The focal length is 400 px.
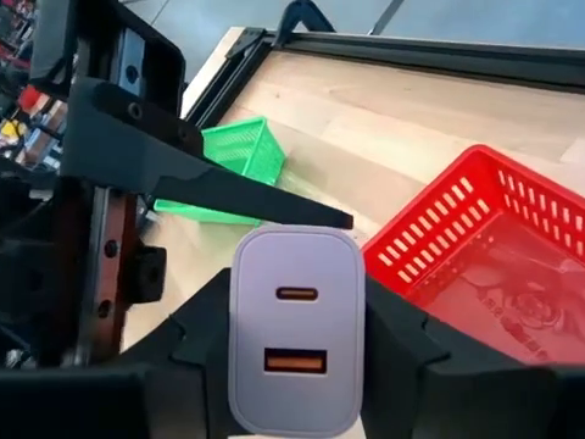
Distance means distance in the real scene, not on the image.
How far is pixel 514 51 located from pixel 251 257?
0.324 m

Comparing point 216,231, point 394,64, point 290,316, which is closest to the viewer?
point 290,316

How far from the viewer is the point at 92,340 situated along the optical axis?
0.126 metres

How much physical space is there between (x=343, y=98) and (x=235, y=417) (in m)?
0.410

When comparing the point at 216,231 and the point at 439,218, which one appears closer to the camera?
the point at 439,218

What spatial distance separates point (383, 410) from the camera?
76 millimetres

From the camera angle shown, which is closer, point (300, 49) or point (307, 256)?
point (307, 256)

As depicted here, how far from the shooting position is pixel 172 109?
0.523 ft

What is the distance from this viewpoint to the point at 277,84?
1.775 feet

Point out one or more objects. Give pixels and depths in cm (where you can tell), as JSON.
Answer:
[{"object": "white usb charger block", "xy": [297, 329], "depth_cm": 8.0}, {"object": "red mesh basket", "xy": [499, 256]}]

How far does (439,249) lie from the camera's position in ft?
0.925

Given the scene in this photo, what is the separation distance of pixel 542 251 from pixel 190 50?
137.78 inches

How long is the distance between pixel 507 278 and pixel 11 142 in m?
2.114

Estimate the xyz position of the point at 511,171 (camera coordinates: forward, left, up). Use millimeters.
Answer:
(235, -122, 27)

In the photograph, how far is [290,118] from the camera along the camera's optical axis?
486 mm

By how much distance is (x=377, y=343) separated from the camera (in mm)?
78

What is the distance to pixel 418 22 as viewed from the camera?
5.625 feet

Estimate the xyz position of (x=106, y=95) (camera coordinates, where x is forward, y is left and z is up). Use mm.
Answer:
(111, 55, 36)
